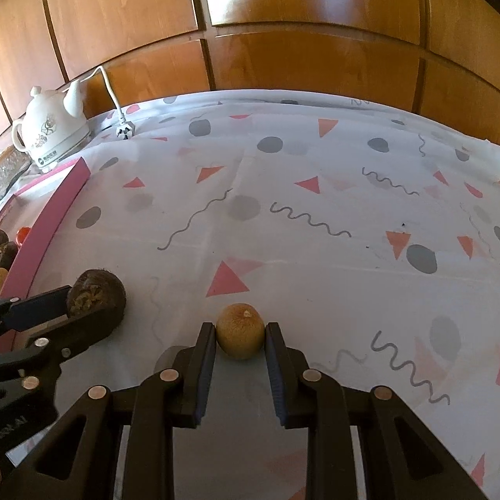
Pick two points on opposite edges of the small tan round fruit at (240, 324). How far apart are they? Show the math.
Physical span ≈ 2.9 cm
Edges: (240, 303), (240, 359)
Span in pixels = 359 - 303 = 56 px
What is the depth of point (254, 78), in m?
0.332
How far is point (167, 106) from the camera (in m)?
0.365
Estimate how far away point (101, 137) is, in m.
0.374
